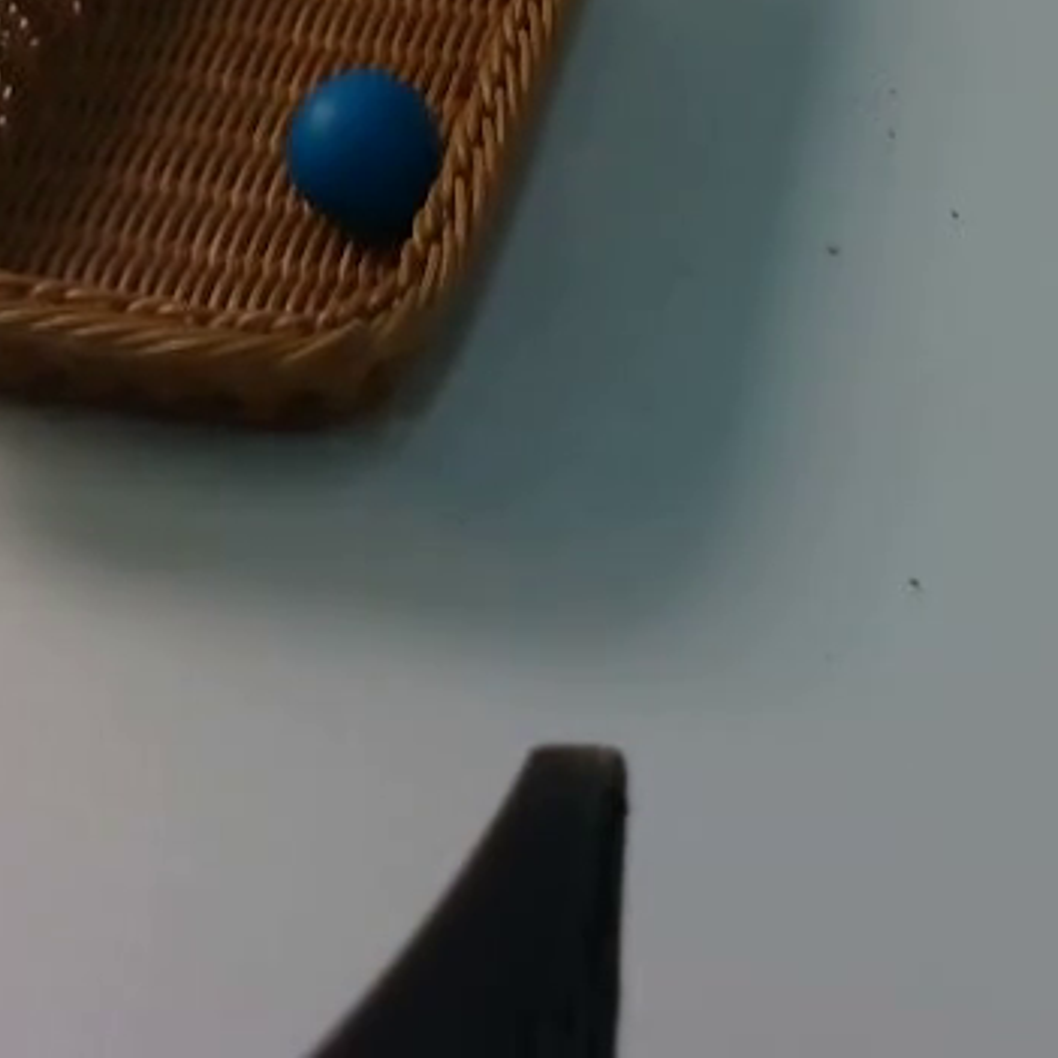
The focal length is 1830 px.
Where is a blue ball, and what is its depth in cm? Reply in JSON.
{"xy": [363, 140], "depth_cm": 51.3}
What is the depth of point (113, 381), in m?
0.488
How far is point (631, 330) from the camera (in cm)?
53.0
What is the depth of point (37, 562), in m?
0.478
